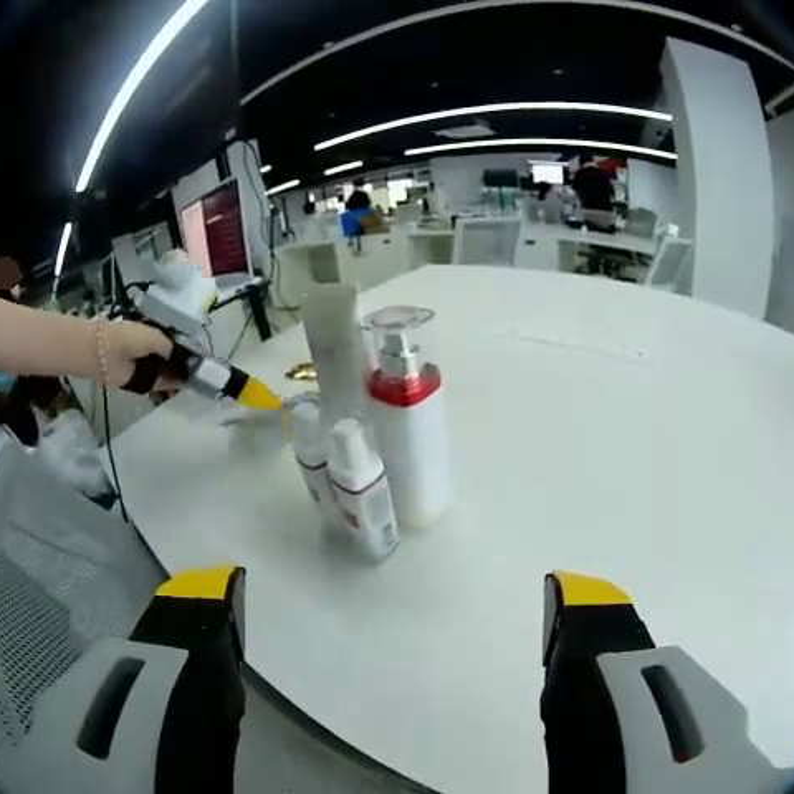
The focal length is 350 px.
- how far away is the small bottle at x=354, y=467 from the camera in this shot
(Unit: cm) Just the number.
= 19.9
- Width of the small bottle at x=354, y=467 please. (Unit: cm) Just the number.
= 3.3
